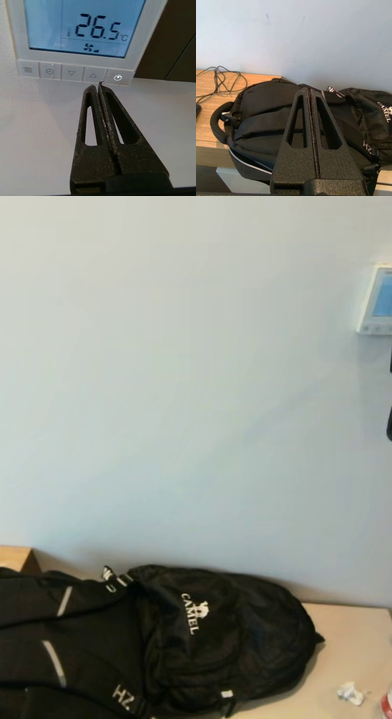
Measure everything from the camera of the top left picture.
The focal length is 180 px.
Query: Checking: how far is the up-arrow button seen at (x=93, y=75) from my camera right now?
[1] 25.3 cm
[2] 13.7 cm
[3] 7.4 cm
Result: 2
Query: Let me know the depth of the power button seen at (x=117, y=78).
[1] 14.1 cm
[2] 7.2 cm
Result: 1
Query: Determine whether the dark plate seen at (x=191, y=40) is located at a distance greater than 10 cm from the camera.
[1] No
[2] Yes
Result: 2
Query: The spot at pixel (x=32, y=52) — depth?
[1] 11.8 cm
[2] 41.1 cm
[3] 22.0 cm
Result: 1
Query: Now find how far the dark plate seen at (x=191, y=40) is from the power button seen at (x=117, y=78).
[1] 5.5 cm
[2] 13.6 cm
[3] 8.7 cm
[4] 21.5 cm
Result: 1
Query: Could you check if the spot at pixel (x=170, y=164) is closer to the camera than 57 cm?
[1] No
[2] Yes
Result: 2
